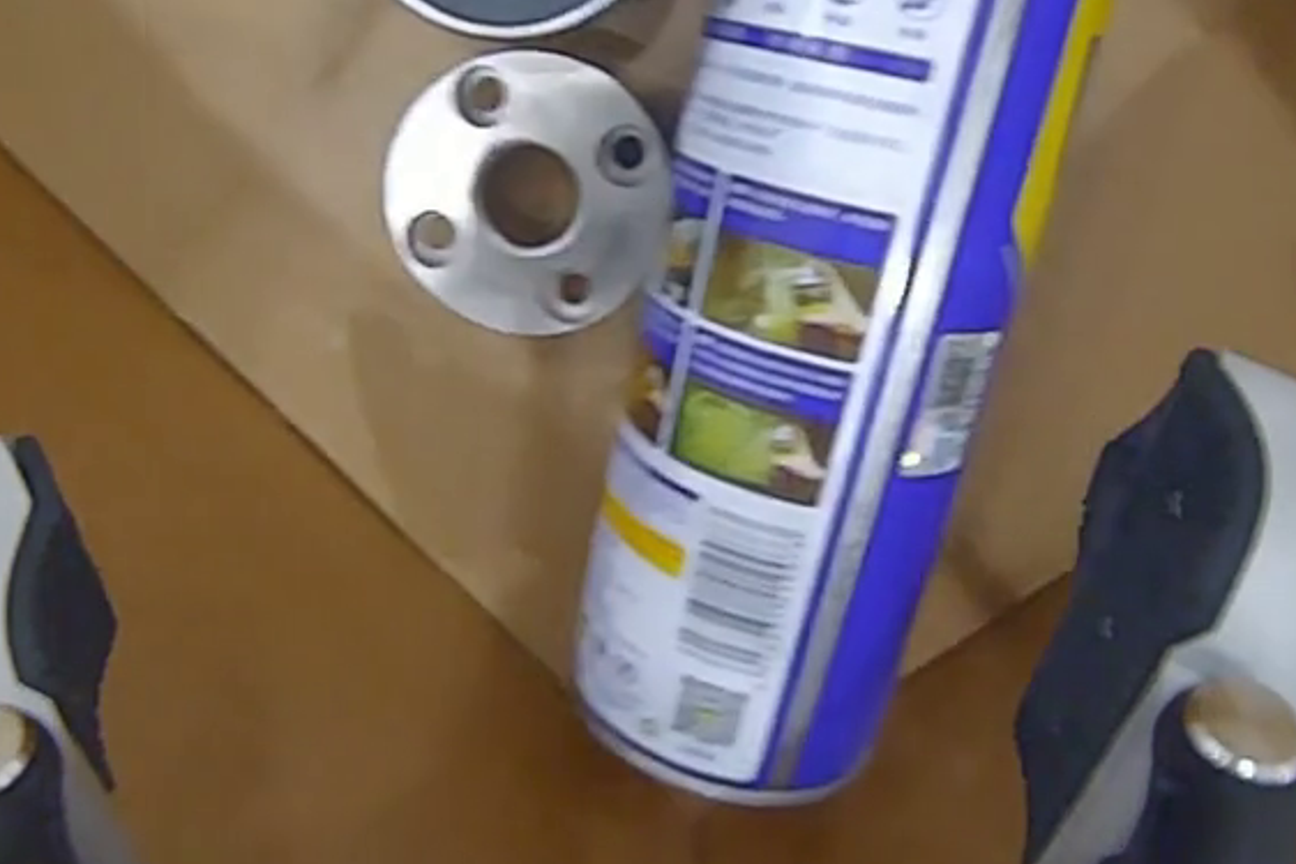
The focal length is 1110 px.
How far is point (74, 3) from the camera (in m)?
0.233
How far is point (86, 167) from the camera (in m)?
0.244
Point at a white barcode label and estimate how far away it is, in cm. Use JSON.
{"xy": [944, 427], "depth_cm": 18.2}
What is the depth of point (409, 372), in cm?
25.3
